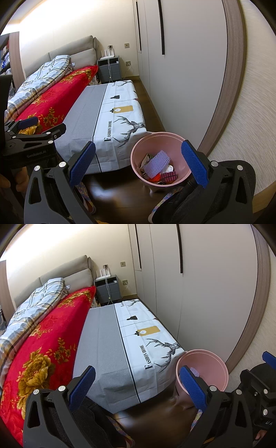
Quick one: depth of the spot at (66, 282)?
111.9 centimetres
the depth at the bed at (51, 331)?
41.6 centimetres
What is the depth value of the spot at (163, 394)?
56.8 centimetres
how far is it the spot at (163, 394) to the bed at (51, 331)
73.0 centimetres
